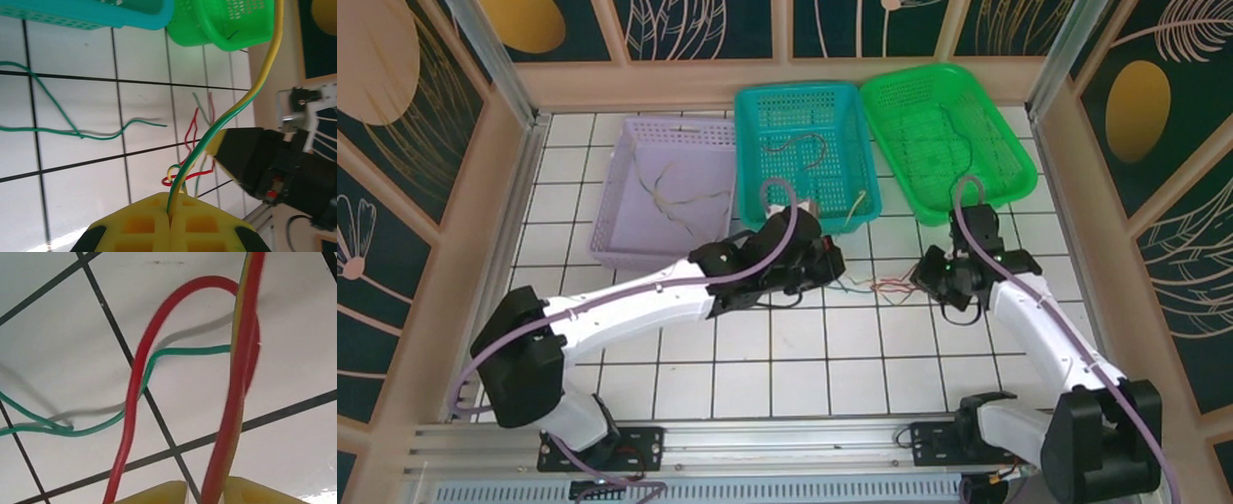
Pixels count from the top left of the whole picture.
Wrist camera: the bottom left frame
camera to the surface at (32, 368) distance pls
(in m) Approximately 0.231 meters.
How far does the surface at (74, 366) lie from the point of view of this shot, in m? Approximately 0.216 meters.
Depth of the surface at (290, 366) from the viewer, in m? Approximately 0.162 meters.
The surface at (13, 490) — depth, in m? Approximately 0.267 meters.
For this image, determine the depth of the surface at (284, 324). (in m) Approximately 0.158 meters.
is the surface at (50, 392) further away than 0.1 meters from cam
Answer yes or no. Yes.
